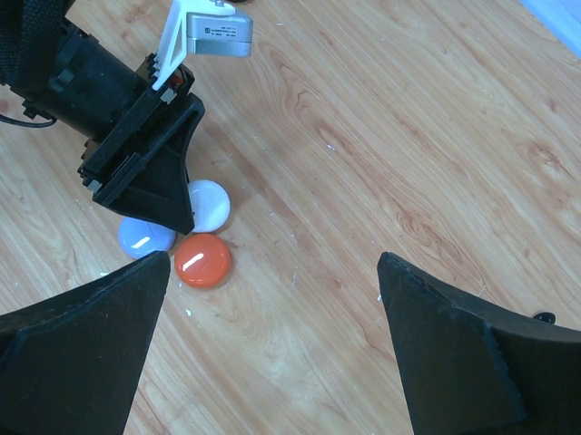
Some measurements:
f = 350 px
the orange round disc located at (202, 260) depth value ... 0.310 m.
